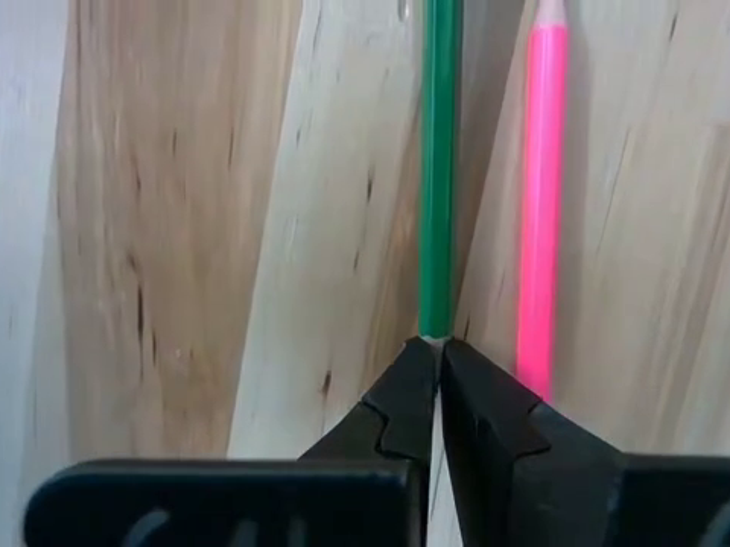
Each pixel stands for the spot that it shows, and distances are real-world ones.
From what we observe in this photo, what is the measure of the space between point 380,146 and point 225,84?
0.034 metres

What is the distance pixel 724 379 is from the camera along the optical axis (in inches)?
4.27

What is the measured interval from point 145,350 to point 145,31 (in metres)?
0.066

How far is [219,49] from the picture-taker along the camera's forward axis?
101 millimetres

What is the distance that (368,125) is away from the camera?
0.337 feet

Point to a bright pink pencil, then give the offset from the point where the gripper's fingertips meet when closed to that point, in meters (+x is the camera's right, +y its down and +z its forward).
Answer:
(542, 198), offset (0.019, -0.036, -0.009)

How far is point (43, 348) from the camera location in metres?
0.109

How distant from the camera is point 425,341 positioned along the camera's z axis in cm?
10.3

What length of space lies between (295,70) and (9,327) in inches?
3.20

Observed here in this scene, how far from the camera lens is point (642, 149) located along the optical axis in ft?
0.336

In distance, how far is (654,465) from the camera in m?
0.035

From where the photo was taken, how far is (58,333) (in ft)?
0.357

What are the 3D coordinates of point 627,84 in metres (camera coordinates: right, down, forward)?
(0.056, -0.040, 0.101)

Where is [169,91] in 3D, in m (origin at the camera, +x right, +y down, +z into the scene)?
(-0.039, -0.037, 0.102)

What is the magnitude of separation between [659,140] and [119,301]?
121 mm
